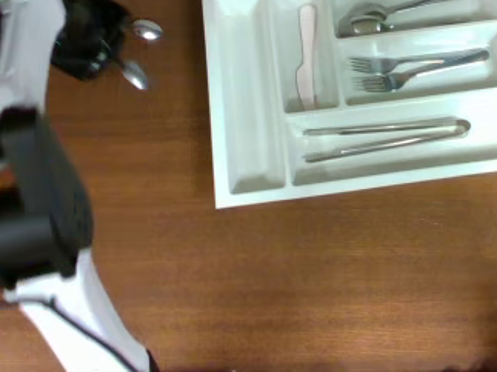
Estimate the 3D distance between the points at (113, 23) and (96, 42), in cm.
3.7
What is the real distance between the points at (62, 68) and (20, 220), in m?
0.334
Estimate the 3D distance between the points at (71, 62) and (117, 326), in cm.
32.3
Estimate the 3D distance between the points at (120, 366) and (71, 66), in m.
0.352
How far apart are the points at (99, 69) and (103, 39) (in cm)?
3.9
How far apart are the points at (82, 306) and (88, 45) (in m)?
0.326
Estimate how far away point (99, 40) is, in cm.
81.0
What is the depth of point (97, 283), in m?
0.620
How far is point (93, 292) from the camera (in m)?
0.601
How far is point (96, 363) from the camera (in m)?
0.622
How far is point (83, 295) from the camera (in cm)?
58.0
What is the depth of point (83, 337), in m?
0.600
